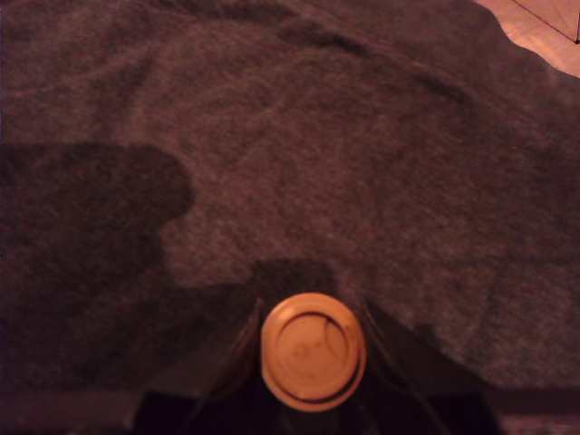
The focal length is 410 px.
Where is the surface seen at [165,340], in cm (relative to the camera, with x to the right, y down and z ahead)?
(-4.2, 4.0, 13.6)

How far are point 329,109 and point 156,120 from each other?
0.077 m

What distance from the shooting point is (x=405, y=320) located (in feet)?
0.490

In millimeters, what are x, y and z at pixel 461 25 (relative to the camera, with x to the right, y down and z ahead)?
(90, -105, 220)

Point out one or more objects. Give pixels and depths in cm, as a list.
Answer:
- capsule (313,352): 10.2 cm

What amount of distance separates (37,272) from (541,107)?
0.233 m

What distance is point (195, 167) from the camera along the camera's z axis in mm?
167

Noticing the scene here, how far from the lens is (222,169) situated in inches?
6.64

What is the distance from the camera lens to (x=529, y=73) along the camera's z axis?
0.712 ft

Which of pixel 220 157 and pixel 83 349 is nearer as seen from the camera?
pixel 83 349

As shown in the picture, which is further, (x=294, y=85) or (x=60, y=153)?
(x=294, y=85)

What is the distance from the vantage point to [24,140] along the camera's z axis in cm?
16.4

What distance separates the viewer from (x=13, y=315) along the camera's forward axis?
134 mm

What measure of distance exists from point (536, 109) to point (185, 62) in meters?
0.173

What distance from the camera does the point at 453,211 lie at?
174mm

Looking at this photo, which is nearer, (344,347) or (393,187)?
(344,347)

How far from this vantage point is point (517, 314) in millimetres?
156

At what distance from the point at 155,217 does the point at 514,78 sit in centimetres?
19.0
